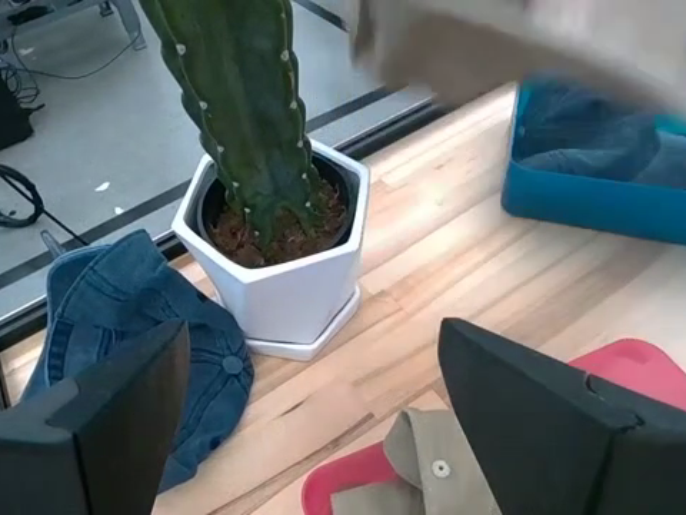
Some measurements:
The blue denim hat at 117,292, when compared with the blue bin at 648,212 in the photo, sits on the left.
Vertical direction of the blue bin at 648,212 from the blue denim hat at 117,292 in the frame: up
